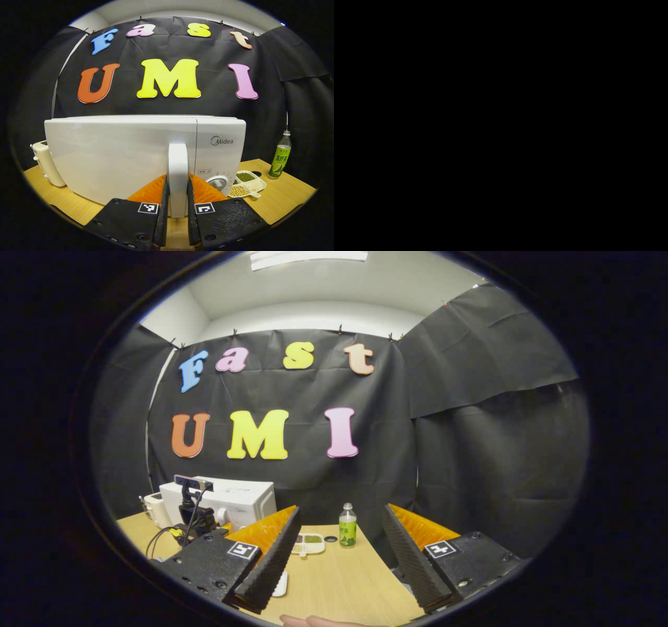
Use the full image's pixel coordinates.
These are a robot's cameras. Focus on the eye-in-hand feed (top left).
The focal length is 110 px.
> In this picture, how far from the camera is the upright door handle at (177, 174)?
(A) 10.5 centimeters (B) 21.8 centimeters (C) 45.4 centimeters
(A) 10.5 centimeters
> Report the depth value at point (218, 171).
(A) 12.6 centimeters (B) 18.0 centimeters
(A) 12.6 centimeters
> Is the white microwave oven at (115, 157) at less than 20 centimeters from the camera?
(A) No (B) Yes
(B) Yes
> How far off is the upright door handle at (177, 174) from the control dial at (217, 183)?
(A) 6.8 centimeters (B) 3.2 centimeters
(A) 6.8 centimeters
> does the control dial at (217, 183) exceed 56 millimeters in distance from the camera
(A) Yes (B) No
(A) Yes
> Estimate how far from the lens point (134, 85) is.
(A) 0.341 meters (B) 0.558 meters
(B) 0.558 meters
